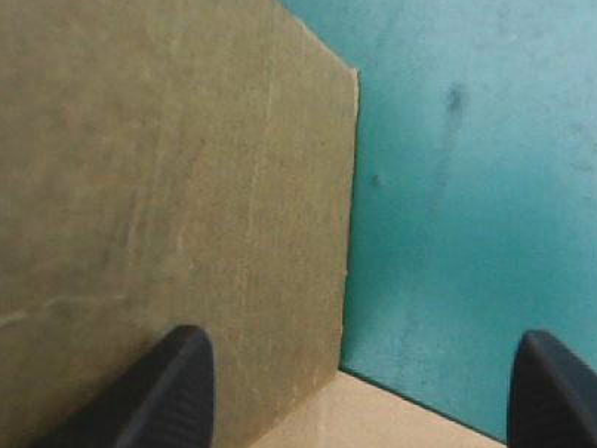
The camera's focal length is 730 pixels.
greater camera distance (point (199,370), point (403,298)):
point (403,298)
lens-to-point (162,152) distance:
121 mm
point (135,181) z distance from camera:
115 mm
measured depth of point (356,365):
249 mm
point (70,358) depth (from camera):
105 mm
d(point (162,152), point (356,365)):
147 mm
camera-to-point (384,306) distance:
244 mm
